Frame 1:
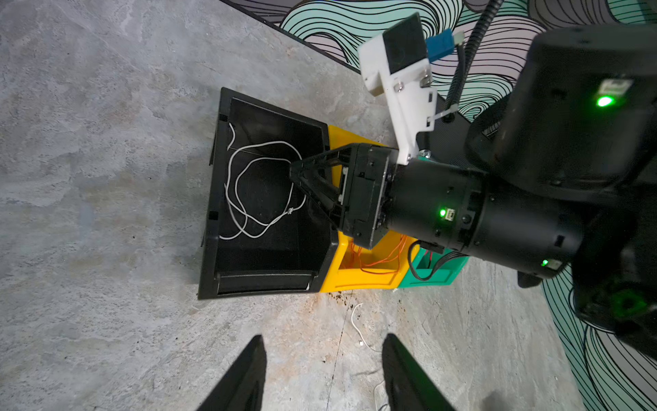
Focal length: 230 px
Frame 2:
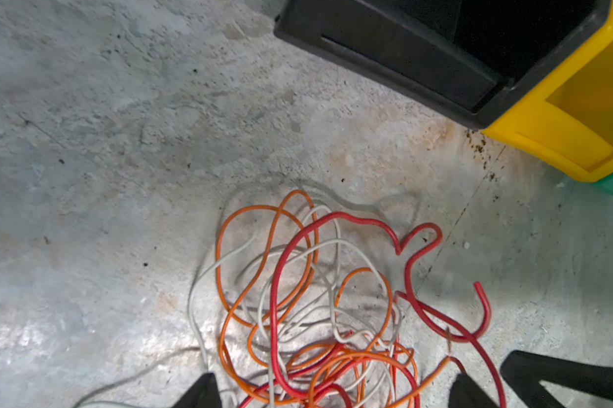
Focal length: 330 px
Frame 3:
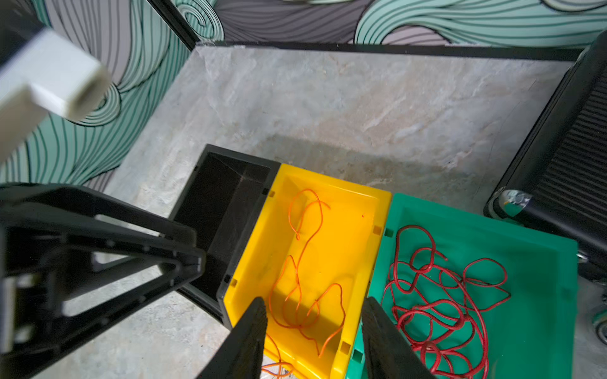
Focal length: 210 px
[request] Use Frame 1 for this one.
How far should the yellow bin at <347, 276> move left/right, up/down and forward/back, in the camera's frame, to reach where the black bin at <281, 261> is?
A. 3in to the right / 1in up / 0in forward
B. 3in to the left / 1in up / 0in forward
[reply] B. 3in to the left / 1in up / 0in forward
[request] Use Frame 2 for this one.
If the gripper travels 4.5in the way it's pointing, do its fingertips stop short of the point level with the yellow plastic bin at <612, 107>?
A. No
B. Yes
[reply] B. Yes
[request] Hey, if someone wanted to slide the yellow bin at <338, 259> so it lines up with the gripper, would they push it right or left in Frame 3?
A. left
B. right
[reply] A. left
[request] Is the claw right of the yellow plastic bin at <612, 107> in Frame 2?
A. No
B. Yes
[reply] A. No
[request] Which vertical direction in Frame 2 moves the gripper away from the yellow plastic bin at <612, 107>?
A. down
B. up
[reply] A. down
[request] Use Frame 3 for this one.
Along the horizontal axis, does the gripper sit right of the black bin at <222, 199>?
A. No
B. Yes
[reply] B. Yes
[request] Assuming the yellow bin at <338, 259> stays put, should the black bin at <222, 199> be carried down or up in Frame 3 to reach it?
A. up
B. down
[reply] B. down
